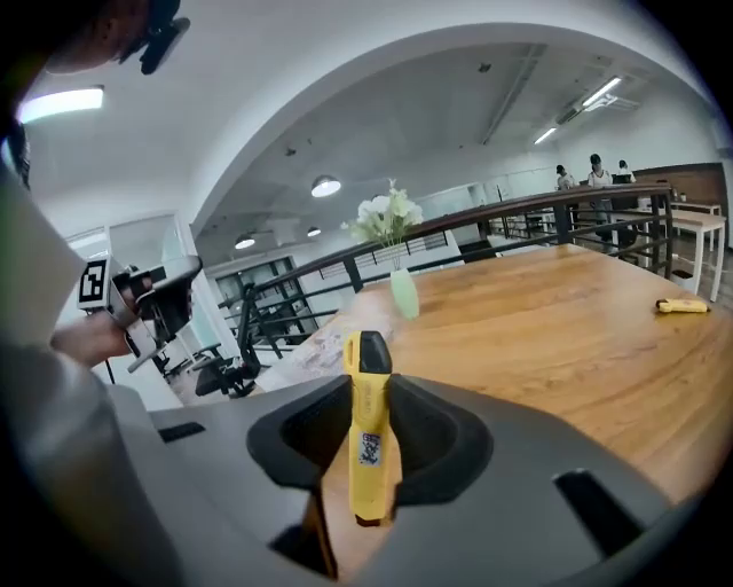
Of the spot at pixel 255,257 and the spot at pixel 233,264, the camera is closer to the spot at pixel 233,264.
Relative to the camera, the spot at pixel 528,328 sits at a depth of 0.24 m.
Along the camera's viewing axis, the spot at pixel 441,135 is 3.73 m out.
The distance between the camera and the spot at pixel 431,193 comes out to 5.66 m.
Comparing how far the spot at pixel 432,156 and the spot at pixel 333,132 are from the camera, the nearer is the spot at pixel 333,132.
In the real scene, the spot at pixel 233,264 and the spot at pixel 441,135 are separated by 7.09 m, point to point.
